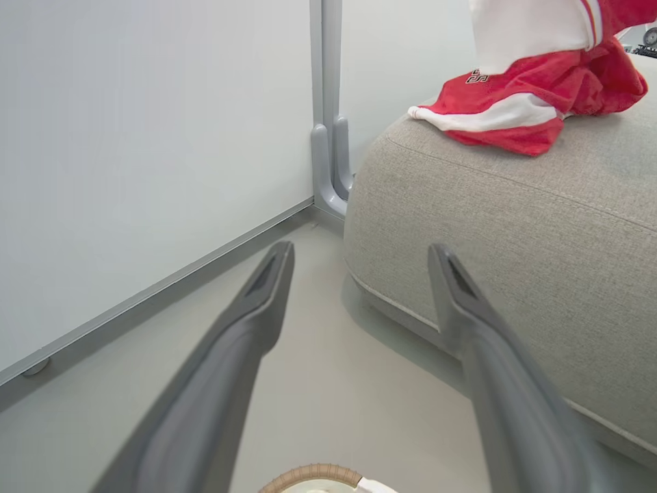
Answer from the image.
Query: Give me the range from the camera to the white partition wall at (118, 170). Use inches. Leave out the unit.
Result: 17.2
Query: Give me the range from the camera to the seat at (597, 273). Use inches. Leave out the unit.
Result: 11.1
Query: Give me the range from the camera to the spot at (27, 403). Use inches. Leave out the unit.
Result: 18.6
